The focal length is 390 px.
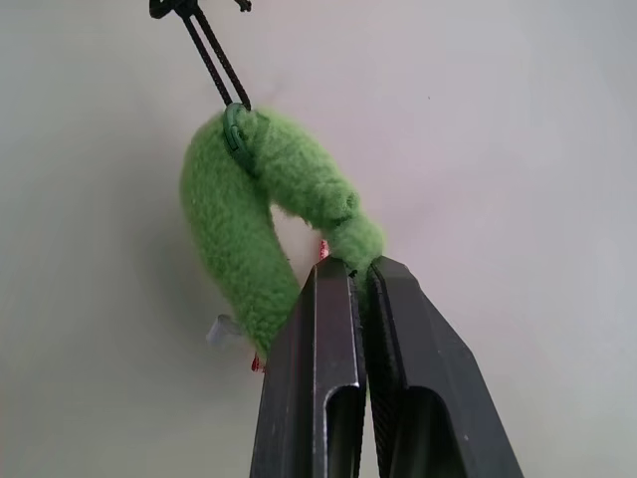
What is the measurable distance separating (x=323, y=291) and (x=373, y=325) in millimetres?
11

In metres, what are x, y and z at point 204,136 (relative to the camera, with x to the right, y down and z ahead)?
(-0.028, -0.027, 0.102)

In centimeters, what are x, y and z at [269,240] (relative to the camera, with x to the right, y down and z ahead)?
(-1.1, 0.0, 10.1)

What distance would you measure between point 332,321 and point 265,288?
3.1 centimetres

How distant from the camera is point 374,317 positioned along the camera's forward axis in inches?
2.86

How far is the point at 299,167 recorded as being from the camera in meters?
0.098

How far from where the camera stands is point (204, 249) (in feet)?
0.323

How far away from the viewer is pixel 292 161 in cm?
9.8

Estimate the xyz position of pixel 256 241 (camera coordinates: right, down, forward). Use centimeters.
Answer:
(-1.4, 0.1, 9.9)

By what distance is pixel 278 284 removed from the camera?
9.5 centimetres

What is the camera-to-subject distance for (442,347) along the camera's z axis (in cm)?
6.4

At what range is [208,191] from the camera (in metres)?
0.099

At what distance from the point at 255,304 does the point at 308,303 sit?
24mm

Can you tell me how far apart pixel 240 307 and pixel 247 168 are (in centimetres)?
3.5

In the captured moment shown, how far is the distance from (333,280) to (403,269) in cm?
1.5

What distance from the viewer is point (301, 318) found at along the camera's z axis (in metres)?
0.071

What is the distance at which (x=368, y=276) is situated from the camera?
0.083m
